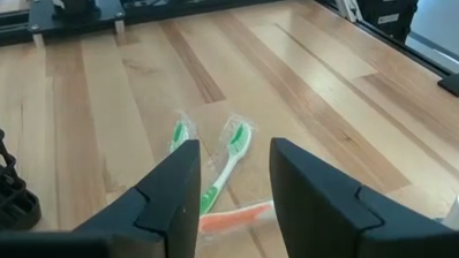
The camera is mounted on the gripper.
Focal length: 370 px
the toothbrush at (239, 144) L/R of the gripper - right
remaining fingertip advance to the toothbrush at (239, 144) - 18.7 centimetres
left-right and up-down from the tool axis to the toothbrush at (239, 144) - 1.9 centimetres to the right, 10.2 centimetres down
